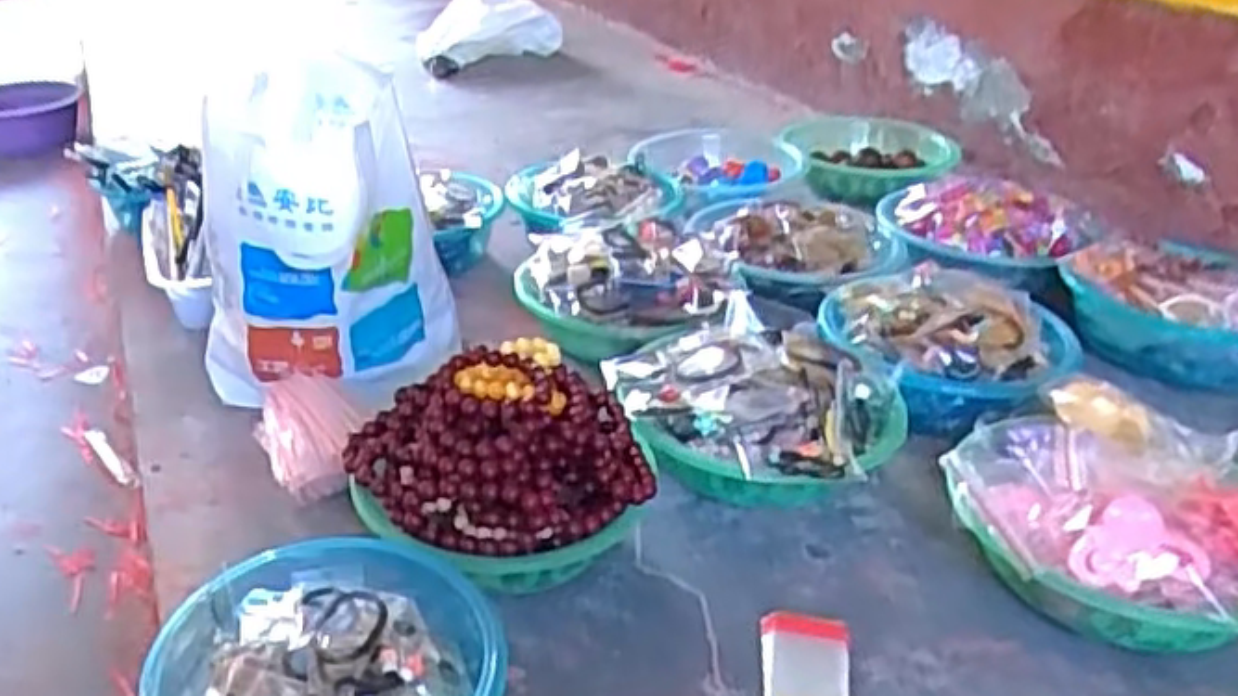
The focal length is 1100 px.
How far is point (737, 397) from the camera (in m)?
0.916
